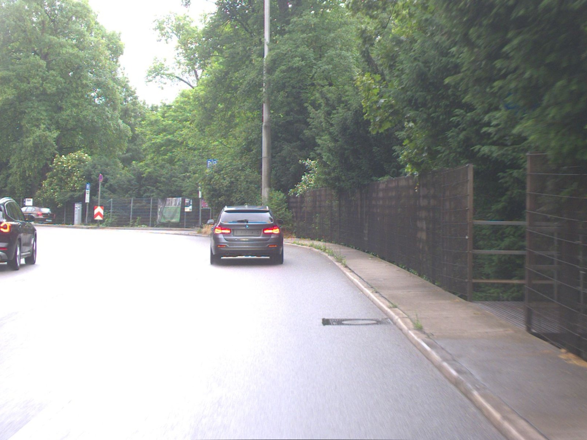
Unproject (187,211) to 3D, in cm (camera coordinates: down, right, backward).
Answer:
(-52, -667, -7889)

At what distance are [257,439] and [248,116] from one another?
56263 millimetres

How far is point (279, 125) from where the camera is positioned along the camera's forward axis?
175 feet

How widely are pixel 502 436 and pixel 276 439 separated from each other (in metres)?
1.48

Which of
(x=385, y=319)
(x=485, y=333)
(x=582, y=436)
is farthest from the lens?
(x=385, y=319)

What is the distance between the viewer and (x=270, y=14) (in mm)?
57639

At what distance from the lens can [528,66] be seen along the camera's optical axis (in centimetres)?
1003

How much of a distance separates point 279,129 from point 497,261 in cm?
3362

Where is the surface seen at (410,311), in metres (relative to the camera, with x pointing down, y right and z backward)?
(1.18, 1.52, -16.38)

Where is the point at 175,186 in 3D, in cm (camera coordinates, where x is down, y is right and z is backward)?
(-210, -751, -7992)

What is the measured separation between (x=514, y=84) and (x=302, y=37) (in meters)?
41.8

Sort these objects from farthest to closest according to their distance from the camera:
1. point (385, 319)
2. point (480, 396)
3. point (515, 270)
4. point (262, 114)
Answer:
point (262, 114) > point (515, 270) > point (385, 319) > point (480, 396)

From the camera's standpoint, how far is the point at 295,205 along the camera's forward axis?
52614mm

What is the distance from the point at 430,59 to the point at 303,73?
32.5 m

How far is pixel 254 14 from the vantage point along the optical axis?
196 ft

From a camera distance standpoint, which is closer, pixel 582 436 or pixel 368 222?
pixel 582 436

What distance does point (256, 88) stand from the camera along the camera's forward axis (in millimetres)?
56961

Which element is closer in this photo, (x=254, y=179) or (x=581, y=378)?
(x=581, y=378)

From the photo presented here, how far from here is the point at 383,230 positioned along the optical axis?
33.2m

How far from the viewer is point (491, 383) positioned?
32.8 feet

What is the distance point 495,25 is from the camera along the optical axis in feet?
36.2

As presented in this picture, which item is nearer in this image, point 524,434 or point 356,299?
point 524,434

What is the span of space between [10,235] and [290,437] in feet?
65.8
